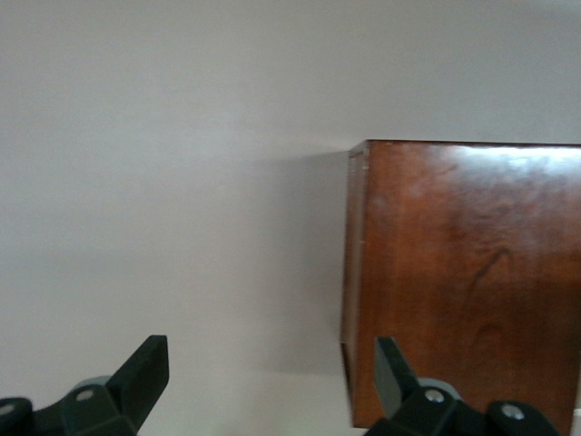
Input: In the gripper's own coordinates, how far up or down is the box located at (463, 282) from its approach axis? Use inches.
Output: 1.0 down
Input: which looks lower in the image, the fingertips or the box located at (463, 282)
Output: The fingertips.
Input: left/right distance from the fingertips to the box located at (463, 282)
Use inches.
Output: 7.9 right
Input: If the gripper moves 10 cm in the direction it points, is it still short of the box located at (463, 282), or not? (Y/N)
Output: Y.
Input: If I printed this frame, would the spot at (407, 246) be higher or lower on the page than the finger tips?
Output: Higher.
